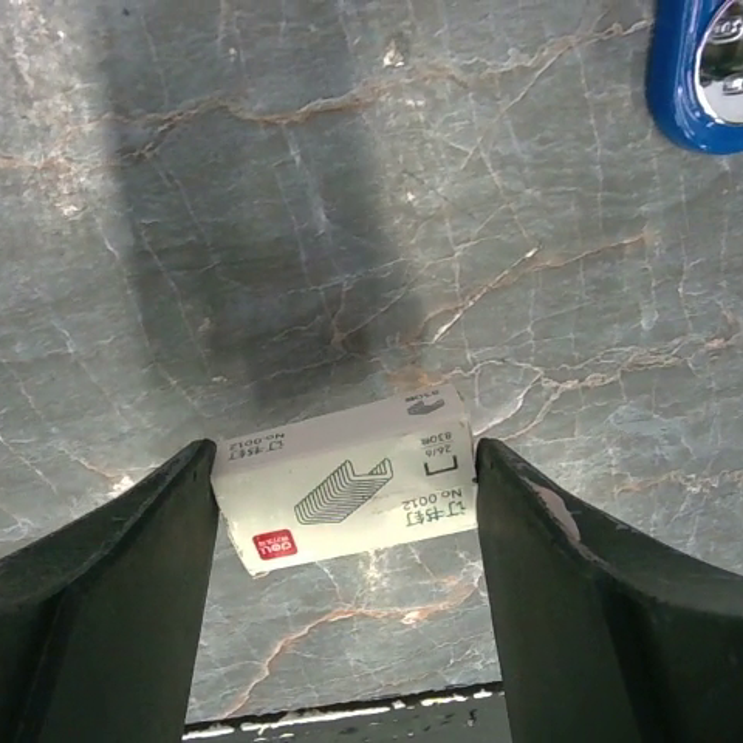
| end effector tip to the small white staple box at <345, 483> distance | 1.3cm |
